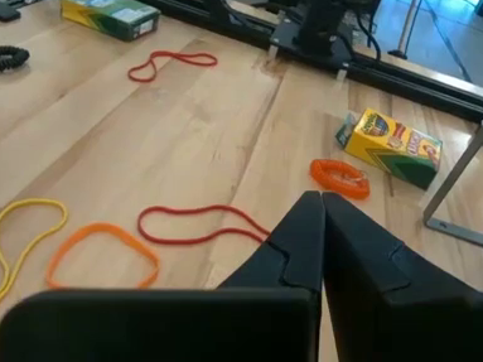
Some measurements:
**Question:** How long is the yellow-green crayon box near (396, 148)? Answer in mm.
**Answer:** That's around 112 mm.

